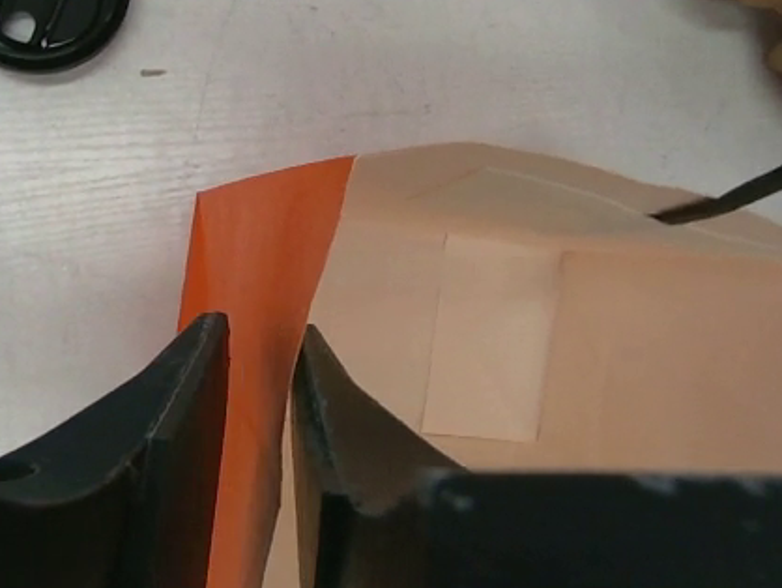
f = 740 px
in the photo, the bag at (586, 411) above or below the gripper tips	below
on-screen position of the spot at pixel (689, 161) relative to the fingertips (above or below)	above
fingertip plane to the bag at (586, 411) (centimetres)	10.0
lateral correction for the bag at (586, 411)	right
